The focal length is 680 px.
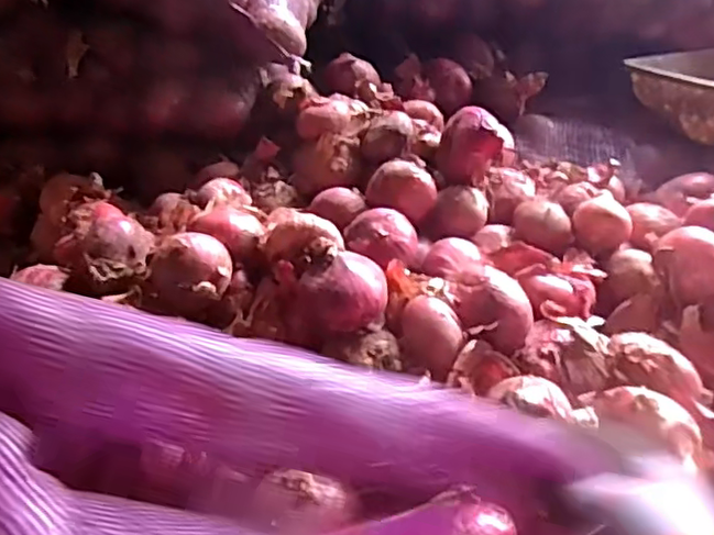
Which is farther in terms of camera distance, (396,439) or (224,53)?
(224,53)

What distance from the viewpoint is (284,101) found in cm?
93.2

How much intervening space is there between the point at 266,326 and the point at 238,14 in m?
0.45

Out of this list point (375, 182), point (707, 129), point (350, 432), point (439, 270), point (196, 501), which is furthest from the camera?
point (707, 129)

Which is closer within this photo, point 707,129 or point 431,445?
point 431,445

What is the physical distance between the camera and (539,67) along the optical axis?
4.140 feet

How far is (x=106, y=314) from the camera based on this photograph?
0.33 m

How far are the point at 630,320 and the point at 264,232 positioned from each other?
43.8cm

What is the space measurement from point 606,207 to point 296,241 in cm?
40.1

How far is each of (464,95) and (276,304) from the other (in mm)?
555

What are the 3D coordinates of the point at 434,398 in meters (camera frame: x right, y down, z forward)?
(0.041, 0.072, 0.387)

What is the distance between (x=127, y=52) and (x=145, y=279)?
35.2 centimetres

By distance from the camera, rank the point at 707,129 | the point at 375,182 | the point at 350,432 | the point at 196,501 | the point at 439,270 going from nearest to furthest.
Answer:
the point at 350,432, the point at 196,501, the point at 439,270, the point at 375,182, the point at 707,129

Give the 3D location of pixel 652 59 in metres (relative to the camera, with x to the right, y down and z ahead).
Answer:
(0.524, -0.374, 1.251)

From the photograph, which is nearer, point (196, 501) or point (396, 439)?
point (396, 439)

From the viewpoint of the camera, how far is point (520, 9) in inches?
48.15

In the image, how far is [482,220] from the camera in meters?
0.88

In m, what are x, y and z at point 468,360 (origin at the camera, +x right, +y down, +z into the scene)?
(0.111, 0.095, 0.713)

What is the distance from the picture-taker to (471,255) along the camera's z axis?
2.733 feet

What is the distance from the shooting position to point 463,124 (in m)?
0.91

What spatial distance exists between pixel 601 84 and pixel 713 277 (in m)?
0.56

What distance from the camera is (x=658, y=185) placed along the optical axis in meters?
1.05

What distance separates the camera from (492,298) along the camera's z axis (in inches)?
28.07
